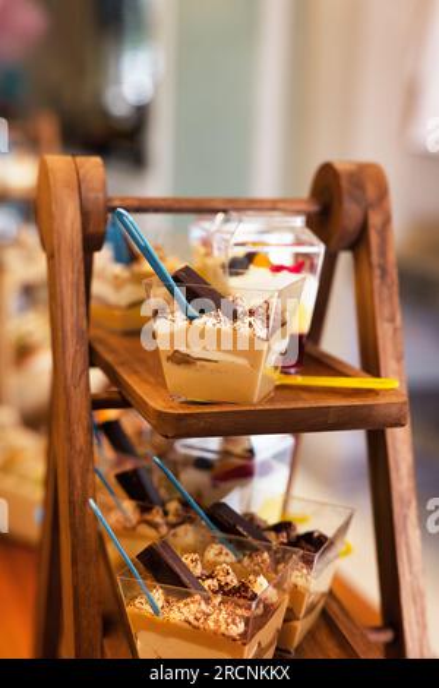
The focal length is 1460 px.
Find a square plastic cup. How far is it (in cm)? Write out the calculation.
Location: (211, 609)
Opposite edges: (130, 627), (289, 583)
Apparent size = sqrt((289 - 130)**2 + (627 - 583)**2) = 165 px
True size ~ 6.9 cm
Depth = focal length * true size / apparent size = 1460 * 6.9 / 165 = 61.1 cm
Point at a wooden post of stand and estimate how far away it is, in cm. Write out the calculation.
Location: (68, 420)
Opposite edges: (63, 157), (72, 653)
Apparent size = sqrt((72 - 63)**2 + (653 - 157)**2) = 496 px
True size ~ 22.1 cm
Depth = focal length * true size / apparent size = 1460 * 22.1 / 496 = 65.1 cm
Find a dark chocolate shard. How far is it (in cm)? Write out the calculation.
Location: (167, 567)
Opposite edges: (142, 549), (204, 592)
Apparent size = sqrt((204 - 142)**2 + (592 - 549)**2) = 75 px
True size ~ 3.2 cm
Depth = focal length * true size / apparent size = 1460 * 3.2 / 75 = 62.3 cm
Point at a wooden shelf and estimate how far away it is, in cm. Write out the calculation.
Location: (237, 417)
Opposite edges: (94, 362), (404, 417)
Apparent size = sqrt((404 - 94)**2 + (417 - 362)**2) = 315 px
True size ~ 13.2 cm
Depth = focal length * true size / apparent size = 1460 * 13.2 / 315 = 61.2 cm
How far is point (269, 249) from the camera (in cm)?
66.7
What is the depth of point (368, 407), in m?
0.612
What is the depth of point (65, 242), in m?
0.652
